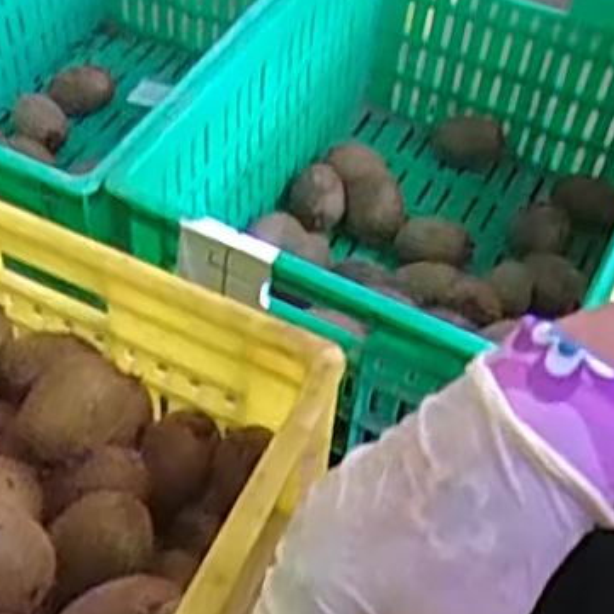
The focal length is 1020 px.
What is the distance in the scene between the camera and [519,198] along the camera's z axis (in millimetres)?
1080

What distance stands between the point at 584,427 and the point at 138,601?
23.8 centimetres

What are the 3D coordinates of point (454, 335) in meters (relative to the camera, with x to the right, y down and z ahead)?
(0.094, 0.018, 0.664)

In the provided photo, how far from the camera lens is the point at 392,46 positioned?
1.085 meters

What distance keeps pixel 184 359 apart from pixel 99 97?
64.5 cm

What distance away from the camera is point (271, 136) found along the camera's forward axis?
3.201 feet

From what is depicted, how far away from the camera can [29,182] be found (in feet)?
2.472

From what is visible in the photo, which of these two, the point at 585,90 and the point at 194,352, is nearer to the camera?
the point at 194,352

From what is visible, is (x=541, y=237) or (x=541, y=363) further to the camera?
(x=541, y=237)

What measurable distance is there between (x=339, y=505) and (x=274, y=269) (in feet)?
1.209

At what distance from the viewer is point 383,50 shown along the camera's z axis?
3.577 feet

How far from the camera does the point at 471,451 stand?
30.8 centimetres

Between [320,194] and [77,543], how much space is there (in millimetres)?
590

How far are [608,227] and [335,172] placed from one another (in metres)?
0.275

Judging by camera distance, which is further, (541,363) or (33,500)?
(33,500)

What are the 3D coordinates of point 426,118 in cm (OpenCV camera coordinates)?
(13.3, -21.1, 113.7)

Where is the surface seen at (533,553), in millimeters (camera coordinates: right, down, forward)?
(65, 71, 306)

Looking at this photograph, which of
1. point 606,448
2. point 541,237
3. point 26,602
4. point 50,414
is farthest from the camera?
point 541,237

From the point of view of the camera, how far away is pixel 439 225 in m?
0.986

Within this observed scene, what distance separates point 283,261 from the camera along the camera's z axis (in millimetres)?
682

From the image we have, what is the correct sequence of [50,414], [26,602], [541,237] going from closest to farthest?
[26,602] < [50,414] < [541,237]

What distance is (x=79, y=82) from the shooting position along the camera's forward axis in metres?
1.105

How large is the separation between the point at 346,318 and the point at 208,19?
59.9cm
